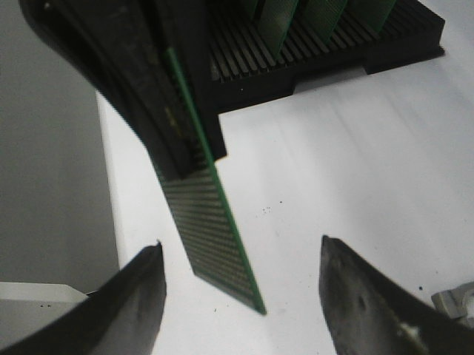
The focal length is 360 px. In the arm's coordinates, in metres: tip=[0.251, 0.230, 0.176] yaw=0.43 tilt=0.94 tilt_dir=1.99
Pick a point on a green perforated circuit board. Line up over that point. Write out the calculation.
Green perforated circuit board: pixel (198, 203)
Going straight down, the gripper lands at: (244, 269)
Offset right in the image ≈ -0.015 m
Offset up in the image ≈ 0.021 m
Image right, in the arm's axes = (cos(yaw), sin(yaw)) = (cos(0.43), sin(0.43)) = (0.909, 0.417)
Image up, in the arm's axes = (-sin(yaw), cos(yaw)) = (-0.417, 0.909)
Move = offset right · image right + offset up · image up = -0.015 · (0.909, 0.417) + 0.021 · (-0.417, 0.909) = (-0.022, 0.013) m
New position = tip + move = (0.251, 0.230) + (-0.022, 0.013) = (0.229, 0.243) m
Distance to move = √((-0.022)² + 0.013²) = 0.026 m
Already lined up (within 0.02 m)? 0.026 ≥ 0.02, so no
